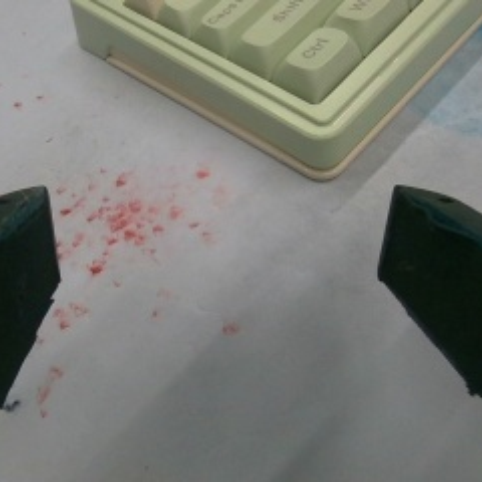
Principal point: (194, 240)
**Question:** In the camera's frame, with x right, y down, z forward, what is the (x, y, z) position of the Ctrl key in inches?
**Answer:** (1.5, -2.1, 5.0)

